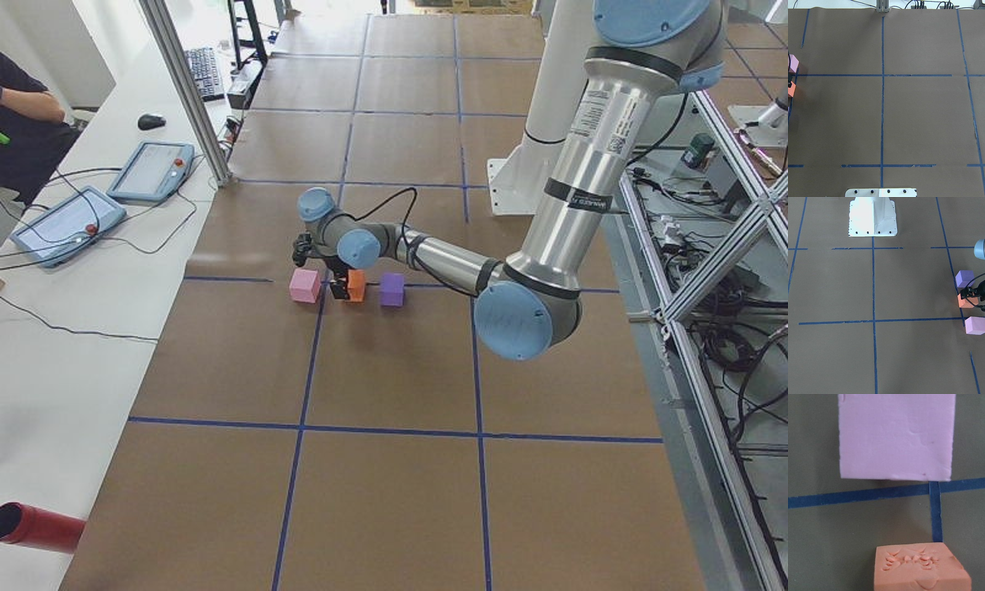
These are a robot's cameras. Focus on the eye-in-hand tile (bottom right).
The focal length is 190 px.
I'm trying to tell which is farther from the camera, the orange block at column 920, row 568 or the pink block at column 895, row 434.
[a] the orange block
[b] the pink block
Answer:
[a] the orange block
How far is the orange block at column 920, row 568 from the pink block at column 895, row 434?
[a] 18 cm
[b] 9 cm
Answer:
[b] 9 cm
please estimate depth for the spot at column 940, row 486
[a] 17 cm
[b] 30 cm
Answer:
[a] 17 cm
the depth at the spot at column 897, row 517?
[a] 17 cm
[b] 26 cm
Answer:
[a] 17 cm
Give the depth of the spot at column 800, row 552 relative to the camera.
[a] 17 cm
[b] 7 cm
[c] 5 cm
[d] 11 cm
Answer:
[a] 17 cm
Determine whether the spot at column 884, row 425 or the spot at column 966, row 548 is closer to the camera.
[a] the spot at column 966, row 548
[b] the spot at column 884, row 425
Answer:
[b] the spot at column 884, row 425
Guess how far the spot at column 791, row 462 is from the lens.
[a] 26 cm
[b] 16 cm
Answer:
[b] 16 cm
